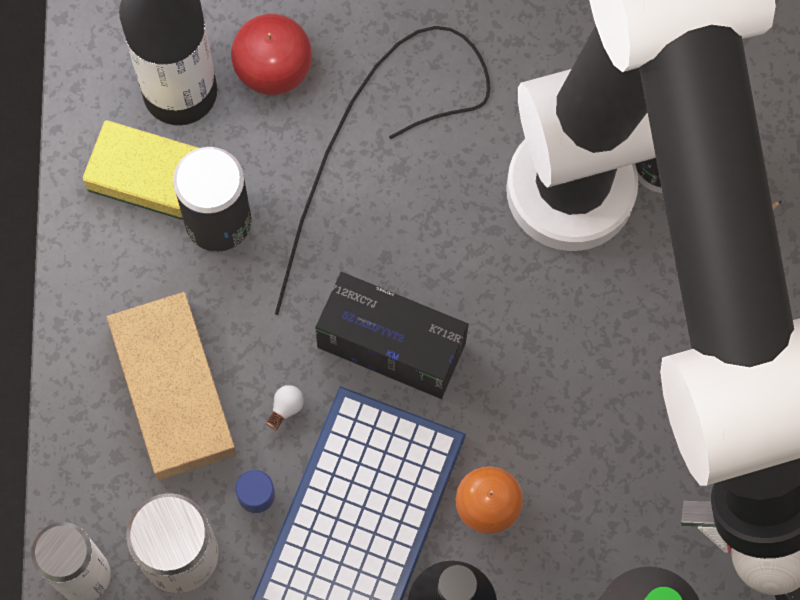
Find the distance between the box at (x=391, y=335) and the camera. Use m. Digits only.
1.83
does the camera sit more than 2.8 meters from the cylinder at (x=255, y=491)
no
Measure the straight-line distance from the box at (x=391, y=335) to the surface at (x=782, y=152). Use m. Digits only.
0.45
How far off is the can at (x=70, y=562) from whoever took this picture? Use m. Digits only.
1.70
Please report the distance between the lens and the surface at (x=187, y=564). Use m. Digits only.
1.73
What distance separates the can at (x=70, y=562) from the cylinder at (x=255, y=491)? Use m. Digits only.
0.20
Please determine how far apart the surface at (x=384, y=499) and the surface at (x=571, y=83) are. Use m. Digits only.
0.45
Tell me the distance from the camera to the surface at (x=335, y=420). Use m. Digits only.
1.87
